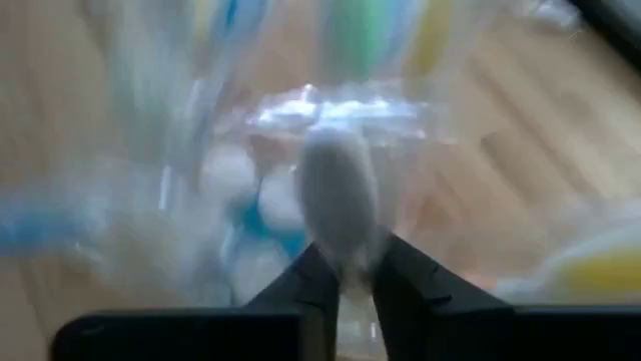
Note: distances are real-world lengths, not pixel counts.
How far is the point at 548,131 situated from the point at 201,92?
0.282m

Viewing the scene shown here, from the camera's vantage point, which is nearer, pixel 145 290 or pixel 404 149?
pixel 145 290

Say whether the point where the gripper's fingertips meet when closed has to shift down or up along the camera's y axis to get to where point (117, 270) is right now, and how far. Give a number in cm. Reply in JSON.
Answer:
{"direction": "down", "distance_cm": 3.9}

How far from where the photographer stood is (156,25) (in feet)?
0.885

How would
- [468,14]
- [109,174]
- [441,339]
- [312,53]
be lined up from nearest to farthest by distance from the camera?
1. [441,339]
2. [109,174]
3. [312,53]
4. [468,14]

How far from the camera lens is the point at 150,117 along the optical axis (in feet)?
0.791

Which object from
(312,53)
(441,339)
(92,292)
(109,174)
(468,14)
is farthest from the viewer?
(468,14)

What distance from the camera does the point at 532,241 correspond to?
0.231 meters

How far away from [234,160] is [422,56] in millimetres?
183

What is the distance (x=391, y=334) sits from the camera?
8.0cm

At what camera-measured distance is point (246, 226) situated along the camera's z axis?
0.716ft

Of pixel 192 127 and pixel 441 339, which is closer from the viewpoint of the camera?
pixel 441 339

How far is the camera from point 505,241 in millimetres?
230

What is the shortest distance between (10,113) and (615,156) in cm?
46.6

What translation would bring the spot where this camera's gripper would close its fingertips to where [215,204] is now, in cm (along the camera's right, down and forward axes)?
(-8.7, -0.2, 11.3)

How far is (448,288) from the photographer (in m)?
0.064

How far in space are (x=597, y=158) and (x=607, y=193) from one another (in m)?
0.029

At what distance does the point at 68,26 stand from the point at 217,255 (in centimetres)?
22.9

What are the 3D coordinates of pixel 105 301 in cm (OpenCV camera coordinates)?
(-13.5, 7.4, 19.6)

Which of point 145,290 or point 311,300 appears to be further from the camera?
point 145,290

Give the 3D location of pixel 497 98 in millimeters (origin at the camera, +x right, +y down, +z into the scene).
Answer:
(145, -69, 272)

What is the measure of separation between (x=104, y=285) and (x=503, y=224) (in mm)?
271

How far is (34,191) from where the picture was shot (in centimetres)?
21.5

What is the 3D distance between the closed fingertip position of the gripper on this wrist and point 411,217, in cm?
13.1

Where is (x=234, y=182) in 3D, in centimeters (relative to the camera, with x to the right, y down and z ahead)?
(-6.5, 0.2, 22.9)

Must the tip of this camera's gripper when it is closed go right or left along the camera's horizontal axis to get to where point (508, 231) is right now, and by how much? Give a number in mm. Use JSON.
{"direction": "right", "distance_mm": 121}

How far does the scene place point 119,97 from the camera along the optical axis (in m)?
0.244
